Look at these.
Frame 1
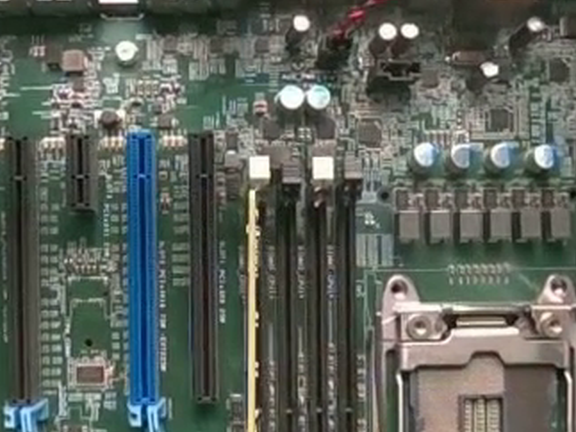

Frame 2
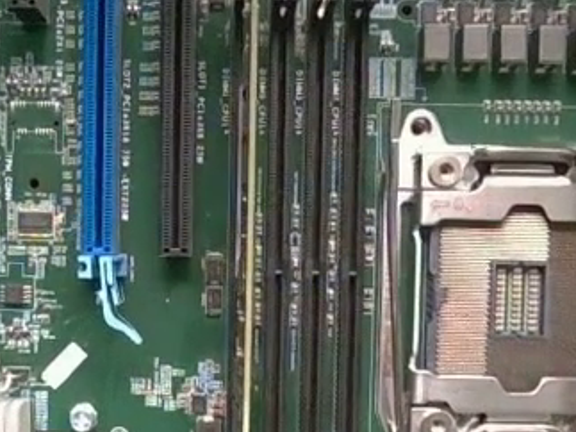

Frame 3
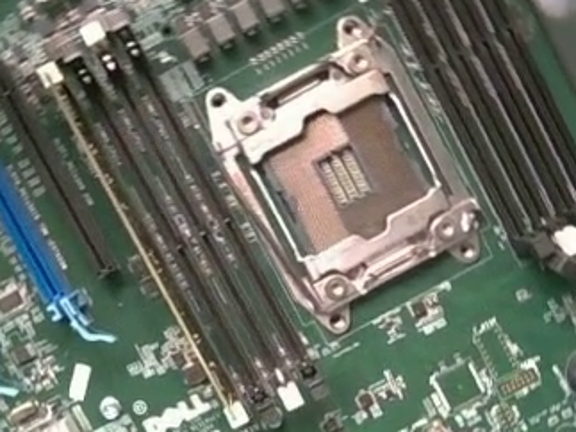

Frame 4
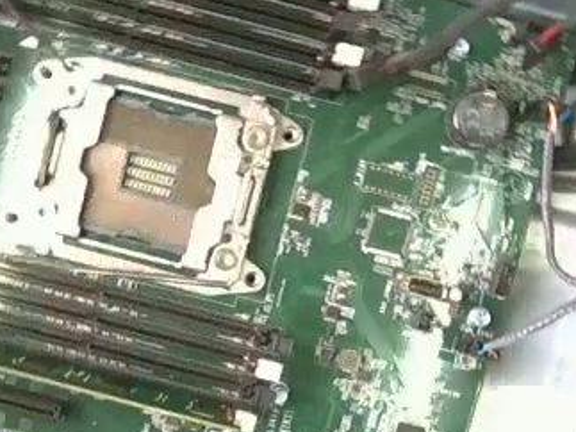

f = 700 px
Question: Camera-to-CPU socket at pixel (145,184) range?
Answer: About 0.259 meters.

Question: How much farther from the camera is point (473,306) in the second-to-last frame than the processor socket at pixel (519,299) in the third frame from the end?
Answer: 0.074 meters.

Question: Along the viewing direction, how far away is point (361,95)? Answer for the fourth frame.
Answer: About 0.270 meters.

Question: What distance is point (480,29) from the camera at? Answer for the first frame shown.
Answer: About 0.256 meters.

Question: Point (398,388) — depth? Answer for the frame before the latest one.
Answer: About 0.270 meters.

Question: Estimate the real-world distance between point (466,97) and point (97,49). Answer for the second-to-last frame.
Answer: About 0.136 meters.

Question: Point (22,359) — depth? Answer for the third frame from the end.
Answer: About 0.186 meters.

